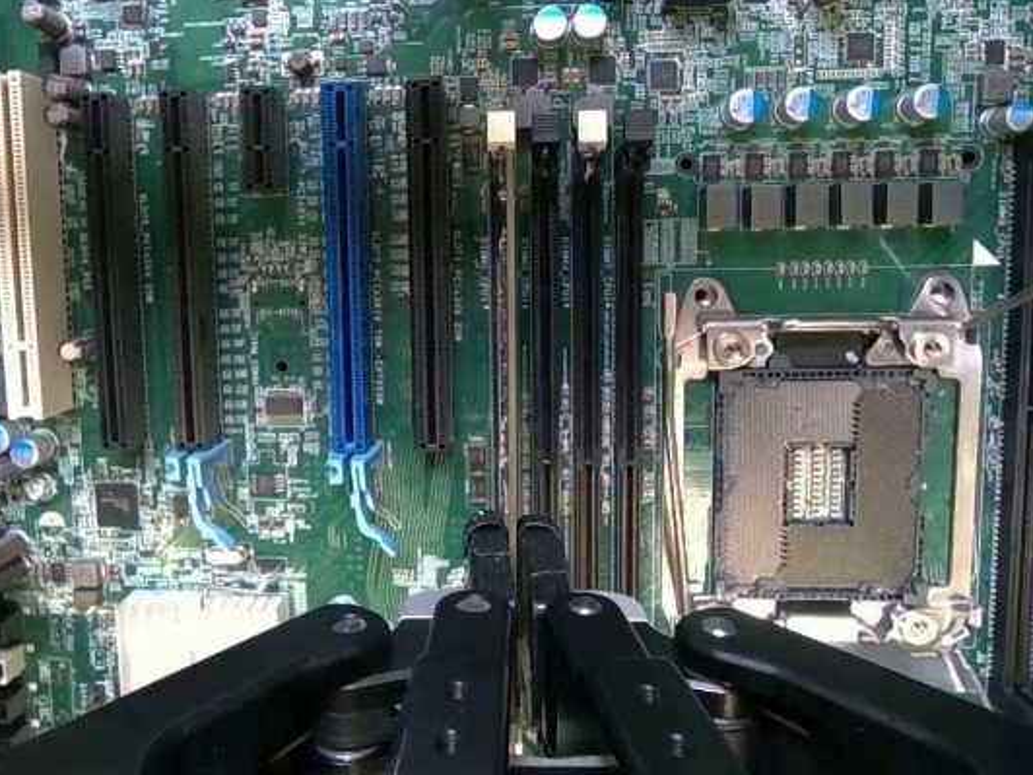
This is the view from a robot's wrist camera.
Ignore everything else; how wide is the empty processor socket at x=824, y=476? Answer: Around 5 cm.
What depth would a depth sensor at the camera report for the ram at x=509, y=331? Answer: Around 19 cm.
